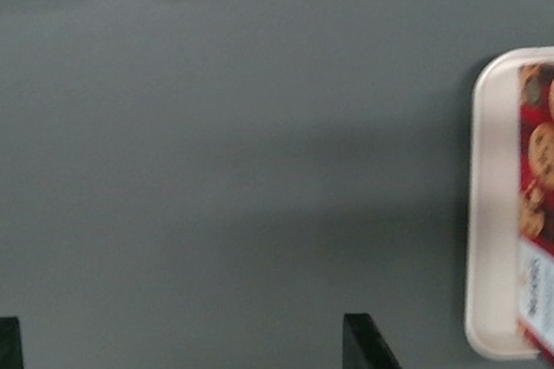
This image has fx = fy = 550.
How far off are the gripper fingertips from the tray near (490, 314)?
That's about 40.0 centimetres.
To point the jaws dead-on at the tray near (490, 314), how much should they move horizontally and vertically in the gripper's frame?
It's 24.5 centimetres right and 14.4 centimetres down in the gripper's frame.
